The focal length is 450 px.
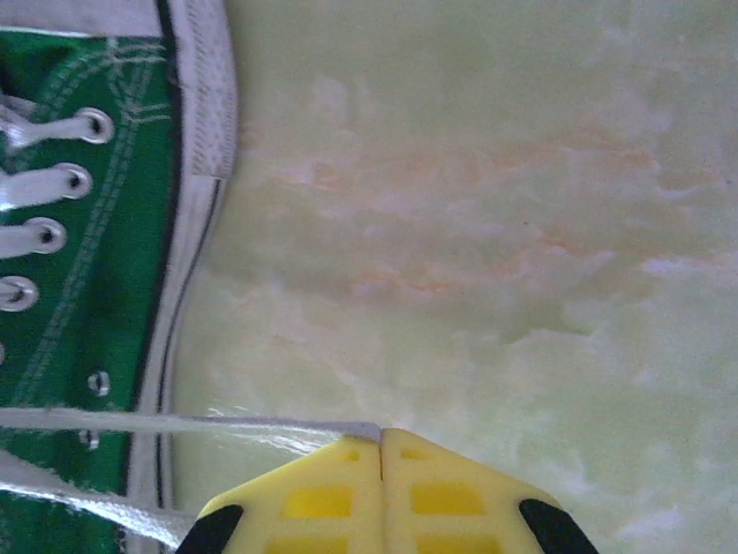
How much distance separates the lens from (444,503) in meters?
0.071

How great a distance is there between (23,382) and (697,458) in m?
0.213

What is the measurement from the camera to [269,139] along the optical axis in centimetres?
15.7

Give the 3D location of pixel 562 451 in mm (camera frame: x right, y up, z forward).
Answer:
(66, -61, 156)

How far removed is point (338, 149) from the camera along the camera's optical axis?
0.155 metres

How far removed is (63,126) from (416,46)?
109mm

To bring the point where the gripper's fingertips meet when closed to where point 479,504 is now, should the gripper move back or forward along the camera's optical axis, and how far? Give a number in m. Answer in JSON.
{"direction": "back", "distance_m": 0.028}

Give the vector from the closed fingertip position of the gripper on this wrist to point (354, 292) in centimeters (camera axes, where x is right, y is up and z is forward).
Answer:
(-0.8, 3.1, 6.6)

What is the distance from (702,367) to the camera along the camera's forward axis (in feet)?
0.486

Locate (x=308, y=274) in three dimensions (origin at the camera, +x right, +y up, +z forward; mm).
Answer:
(-23, 1, 160)

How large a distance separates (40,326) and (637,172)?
0.614 feet

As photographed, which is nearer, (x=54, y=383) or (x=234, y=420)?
(x=54, y=383)

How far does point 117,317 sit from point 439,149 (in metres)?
0.115

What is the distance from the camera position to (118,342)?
136 millimetres

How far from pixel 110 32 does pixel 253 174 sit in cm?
5.7

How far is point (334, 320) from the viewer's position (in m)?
0.161

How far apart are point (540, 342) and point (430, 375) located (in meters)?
0.039

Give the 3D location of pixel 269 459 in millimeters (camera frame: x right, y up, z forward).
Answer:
(-39, -68, 168)

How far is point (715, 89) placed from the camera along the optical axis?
0.460 ft

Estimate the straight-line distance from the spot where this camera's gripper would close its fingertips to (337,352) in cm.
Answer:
7.1

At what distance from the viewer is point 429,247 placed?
0.155 m

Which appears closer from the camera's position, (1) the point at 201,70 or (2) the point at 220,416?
(1) the point at 201,70

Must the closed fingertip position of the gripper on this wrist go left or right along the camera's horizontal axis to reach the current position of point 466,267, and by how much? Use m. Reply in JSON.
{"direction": "right", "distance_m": 0.030}

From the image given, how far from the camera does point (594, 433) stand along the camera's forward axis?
0.154 metres
